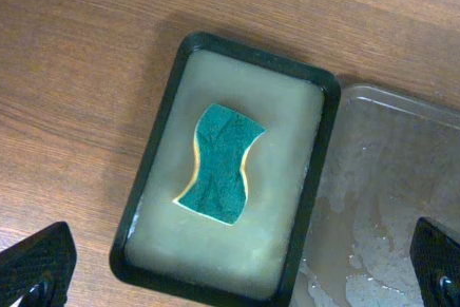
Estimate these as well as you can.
<question>What distance along the pointing axis separates the jaws from the narrow dark tray at <135, 275>?</question>
<answer>about 17.3 cm</answer>
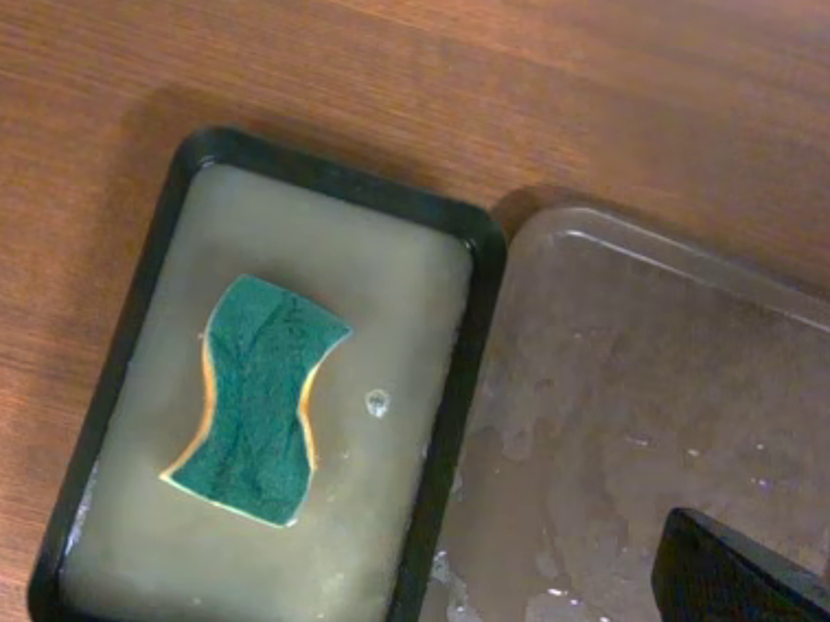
<question>What distance along the pointing axis separates the jaws from the green-and-yellow sponge at <248, 463>?</question>
<answer>about 22.1 cm</answer>
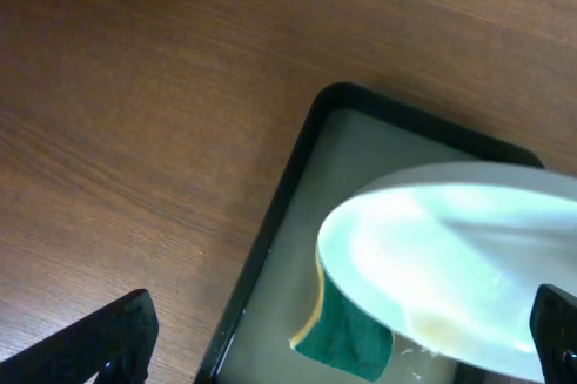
<question>What distance along the pointing axis separates the jaws from the narrow dark tray at <341, 95>?</question>
<answer>about 24.5 cm</answer>
